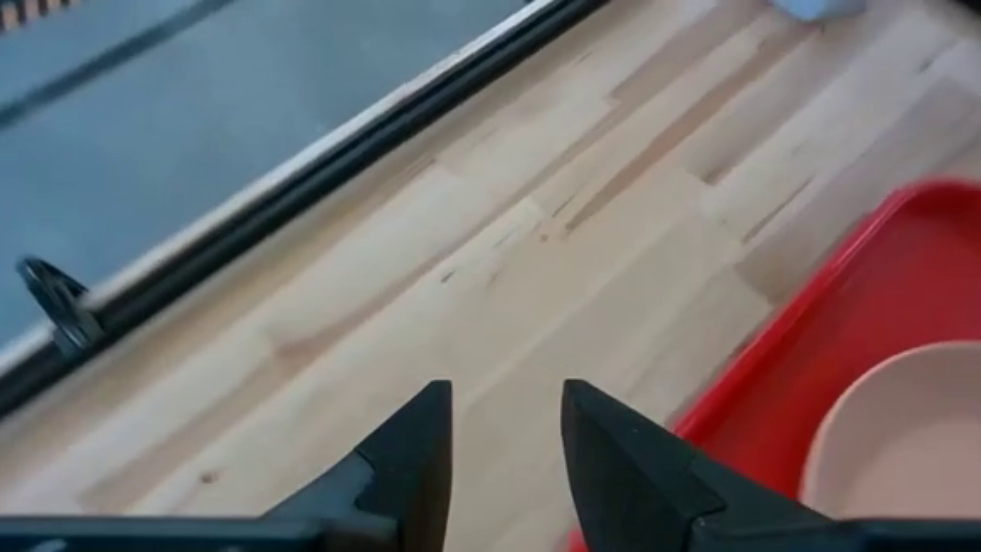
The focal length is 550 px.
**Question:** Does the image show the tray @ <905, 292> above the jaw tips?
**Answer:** Yes.

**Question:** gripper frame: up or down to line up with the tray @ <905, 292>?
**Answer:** It's down in the gripper's frame.

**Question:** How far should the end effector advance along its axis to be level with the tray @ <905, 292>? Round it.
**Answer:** 0.28 meters forward.

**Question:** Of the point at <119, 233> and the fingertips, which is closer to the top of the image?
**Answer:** The point at <119, 233> is closer to the top edge than the fingertips.

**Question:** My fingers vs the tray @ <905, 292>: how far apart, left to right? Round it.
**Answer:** About 0.30 meters right, I think.

